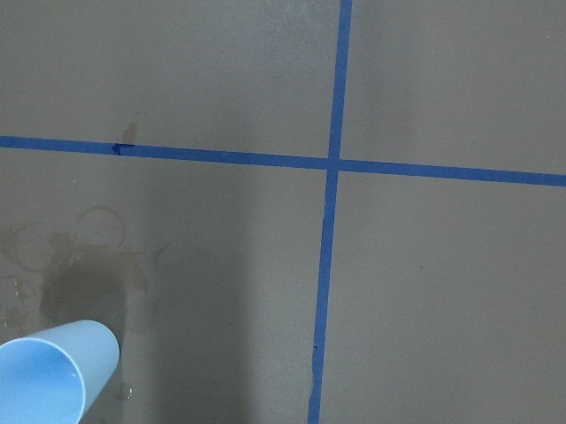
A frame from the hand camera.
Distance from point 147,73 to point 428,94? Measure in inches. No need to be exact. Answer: 10
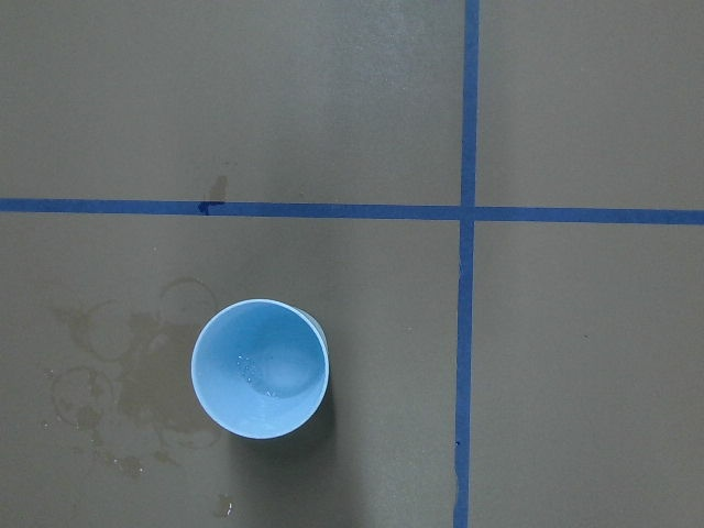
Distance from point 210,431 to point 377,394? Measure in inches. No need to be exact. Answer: 5
